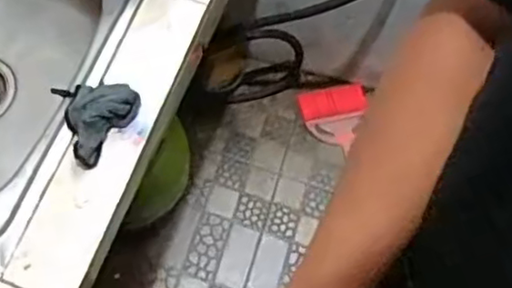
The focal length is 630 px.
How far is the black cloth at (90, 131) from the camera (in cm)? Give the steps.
Edge pixels: (51, 92), (137, 92)
Physical span ~ 9.9 cm
Span in pixels = 137 - 51 = 86 px
Depth = focal length * physical span / span in pixels = 630 * 9.9 / 86 = 72.5 cm
